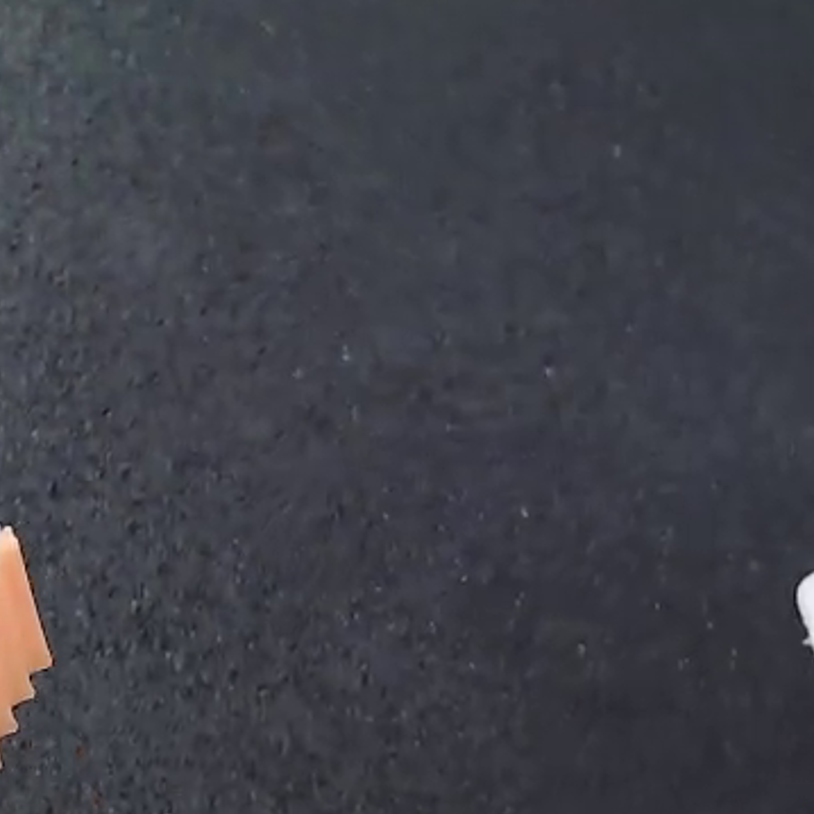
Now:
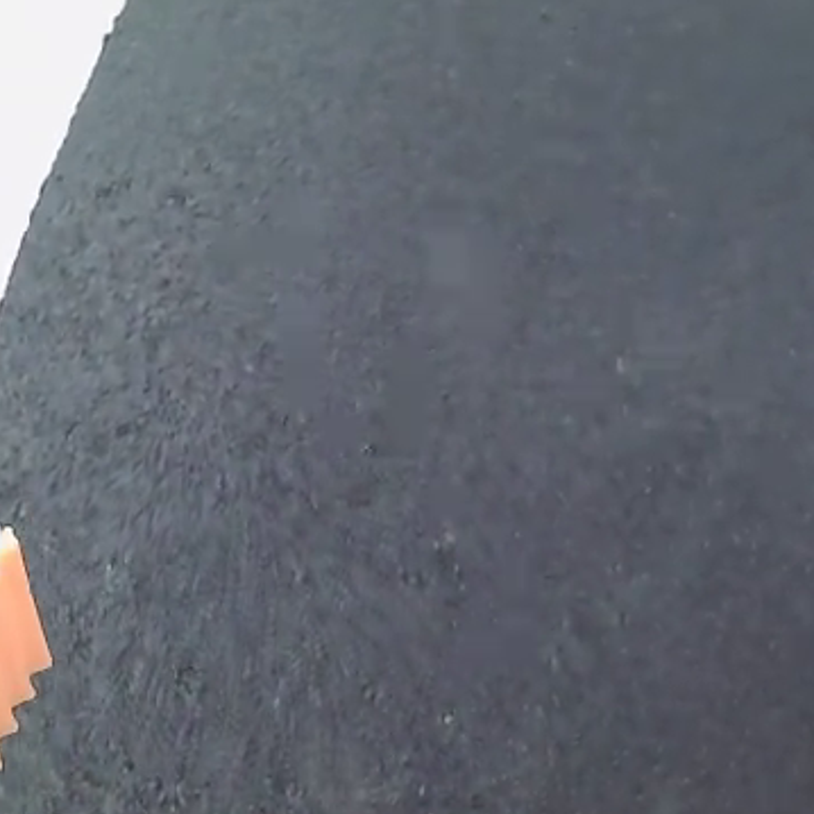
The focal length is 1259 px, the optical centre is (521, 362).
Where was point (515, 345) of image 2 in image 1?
[216, 341]
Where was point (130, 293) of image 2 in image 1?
out of view
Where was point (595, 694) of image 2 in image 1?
[334, 790]
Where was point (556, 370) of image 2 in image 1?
[267, 370]
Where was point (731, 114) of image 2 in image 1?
[491, 8]
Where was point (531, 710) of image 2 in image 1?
[259, 813]
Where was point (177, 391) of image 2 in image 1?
out of view
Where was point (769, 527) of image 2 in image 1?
[544, 555]
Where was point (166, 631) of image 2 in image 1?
out of view
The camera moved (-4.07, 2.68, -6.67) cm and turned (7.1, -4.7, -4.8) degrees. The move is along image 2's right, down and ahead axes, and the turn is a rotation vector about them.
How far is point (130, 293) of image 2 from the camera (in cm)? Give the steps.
In image 1: out of view, so can't triangulate
Depth by eye ~ 32.0 cm
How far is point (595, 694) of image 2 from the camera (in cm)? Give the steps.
In image 1: (334, 790)
Lens distortion: too large to triangulate
Depth by eye ~ 27.1 cm
